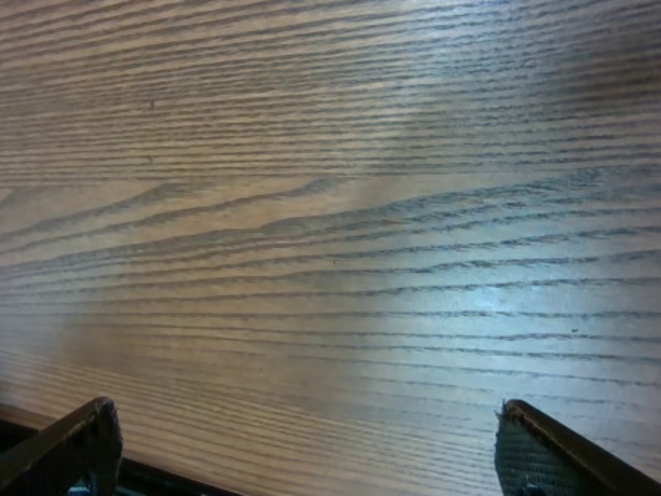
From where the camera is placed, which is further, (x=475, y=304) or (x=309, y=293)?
(x=309, y=293)

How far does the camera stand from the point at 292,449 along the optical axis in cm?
25.4

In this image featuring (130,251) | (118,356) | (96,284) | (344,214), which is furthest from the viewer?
(118,356)

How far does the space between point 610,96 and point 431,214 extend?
6.0 cm

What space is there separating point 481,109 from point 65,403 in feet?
1.108

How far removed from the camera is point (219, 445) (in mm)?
279

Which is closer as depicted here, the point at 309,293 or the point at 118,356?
the point at 309,293

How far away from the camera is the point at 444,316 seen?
18.2 centimetres

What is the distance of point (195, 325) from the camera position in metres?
0.238

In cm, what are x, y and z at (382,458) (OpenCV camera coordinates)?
(2.5, 10.1, 23.0)

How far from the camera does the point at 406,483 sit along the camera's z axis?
9.14 inches

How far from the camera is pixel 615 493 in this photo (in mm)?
62

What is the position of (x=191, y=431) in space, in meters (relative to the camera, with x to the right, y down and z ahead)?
(-0.085, 0.112, 0.285)

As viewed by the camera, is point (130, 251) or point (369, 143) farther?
point (130, 251)

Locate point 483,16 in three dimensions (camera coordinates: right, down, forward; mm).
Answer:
(42, -63, 133)

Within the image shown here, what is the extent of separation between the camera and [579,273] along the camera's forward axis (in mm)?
156

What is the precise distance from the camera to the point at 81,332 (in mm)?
282

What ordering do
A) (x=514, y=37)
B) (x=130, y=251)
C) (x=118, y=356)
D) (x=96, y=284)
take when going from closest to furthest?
(x=514, y=37) < (x=130, y=251) < (x=96, y=284) < (x=118, y=356)

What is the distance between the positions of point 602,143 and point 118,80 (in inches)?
6.80

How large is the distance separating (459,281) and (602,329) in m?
0.048

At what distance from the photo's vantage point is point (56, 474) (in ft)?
0.230

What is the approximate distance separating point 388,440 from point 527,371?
77 mm

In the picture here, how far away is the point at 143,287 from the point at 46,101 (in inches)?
3.83
